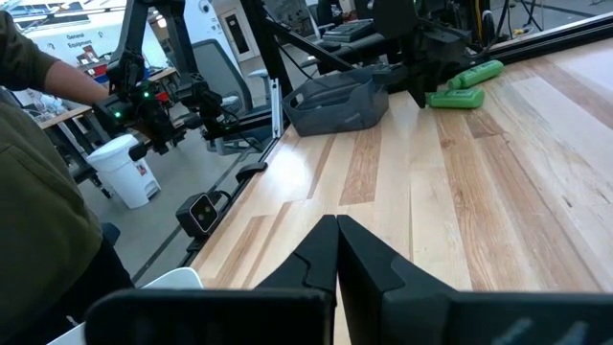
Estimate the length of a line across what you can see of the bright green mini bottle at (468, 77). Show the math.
True span ≈ 10.6 cm
Endpoints: (448, 86), (502, 64)
Span in pixels = √((502 − 448)² + (86 − 64)²) = 58 px
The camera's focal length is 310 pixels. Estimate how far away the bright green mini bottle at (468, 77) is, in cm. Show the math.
Depth = focal length × true span ÷ span in pixels = 310 × 10.6 ÷ 58 = 56.7 cm
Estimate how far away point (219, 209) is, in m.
0.493
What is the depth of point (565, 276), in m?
0.228
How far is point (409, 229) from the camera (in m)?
0.323
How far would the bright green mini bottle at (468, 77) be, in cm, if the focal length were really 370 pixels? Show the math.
Depth = focal length × true span ÷ span in pixels = 370 × 10.6 ÷ 58 = 67.6 cm
